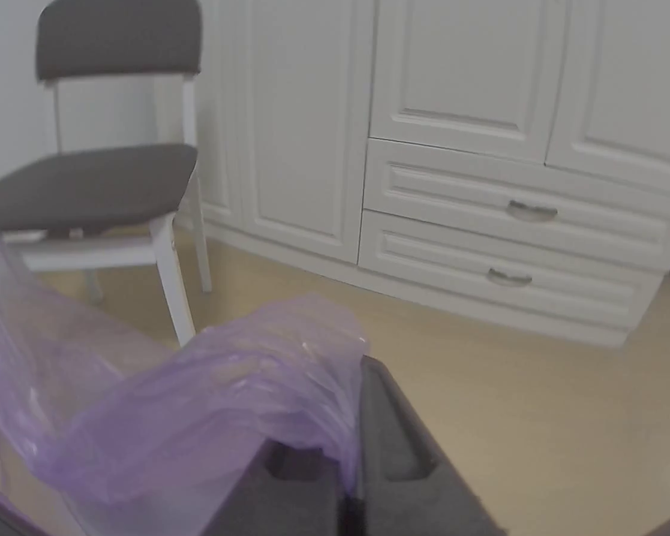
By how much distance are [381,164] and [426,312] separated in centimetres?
42.5

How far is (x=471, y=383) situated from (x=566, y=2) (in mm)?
818

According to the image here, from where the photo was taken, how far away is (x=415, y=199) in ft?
2.324

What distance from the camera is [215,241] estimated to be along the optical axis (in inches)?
43.59

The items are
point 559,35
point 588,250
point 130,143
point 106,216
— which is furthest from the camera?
point 130,143

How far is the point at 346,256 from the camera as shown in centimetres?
89.2

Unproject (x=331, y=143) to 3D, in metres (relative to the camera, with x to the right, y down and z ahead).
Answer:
(-0.010, -0.303, 0.725)

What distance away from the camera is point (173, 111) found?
0.877 meters

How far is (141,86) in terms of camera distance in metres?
0.981

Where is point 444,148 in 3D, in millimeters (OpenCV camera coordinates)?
(241, -253, 617)

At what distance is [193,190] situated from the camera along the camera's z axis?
705mm

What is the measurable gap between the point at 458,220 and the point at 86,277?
0.985m

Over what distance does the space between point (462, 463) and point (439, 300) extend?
0.436 m

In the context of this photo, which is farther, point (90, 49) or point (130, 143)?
point (130, 143)

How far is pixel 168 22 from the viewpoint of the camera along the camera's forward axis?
1.532 feet

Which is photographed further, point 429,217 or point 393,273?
point 393,273

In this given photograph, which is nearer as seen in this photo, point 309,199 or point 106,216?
point 106,216

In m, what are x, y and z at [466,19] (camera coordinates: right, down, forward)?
(0.265, -0.479, 0.458)

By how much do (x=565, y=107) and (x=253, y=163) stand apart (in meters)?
0.804

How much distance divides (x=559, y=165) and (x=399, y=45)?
1.403 ft

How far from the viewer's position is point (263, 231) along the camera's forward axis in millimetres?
978

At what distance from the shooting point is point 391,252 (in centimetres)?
82.3

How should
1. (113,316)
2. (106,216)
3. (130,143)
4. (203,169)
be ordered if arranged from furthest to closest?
(130,143) → (203,169) → (113,316) → (106,216)
